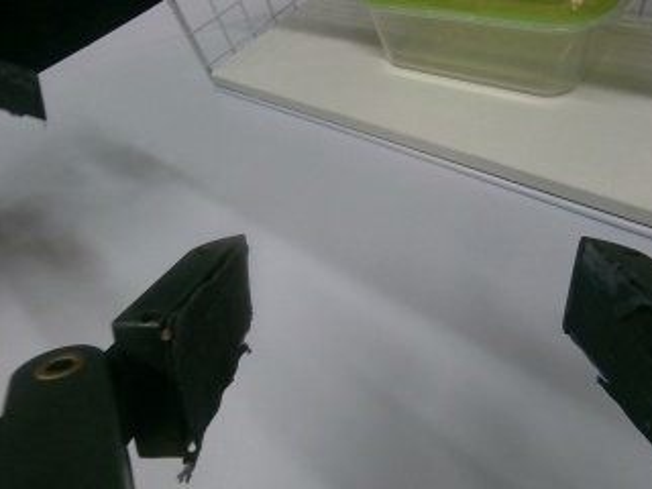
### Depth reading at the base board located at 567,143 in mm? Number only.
213

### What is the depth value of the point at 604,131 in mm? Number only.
211

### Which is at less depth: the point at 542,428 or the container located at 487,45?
point at 542,428

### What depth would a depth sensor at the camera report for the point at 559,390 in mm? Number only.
157

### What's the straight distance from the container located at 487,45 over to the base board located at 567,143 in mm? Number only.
70

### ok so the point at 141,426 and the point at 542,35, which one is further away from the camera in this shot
point at 542,35

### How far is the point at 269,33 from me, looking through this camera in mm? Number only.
376

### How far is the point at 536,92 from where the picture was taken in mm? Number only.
240

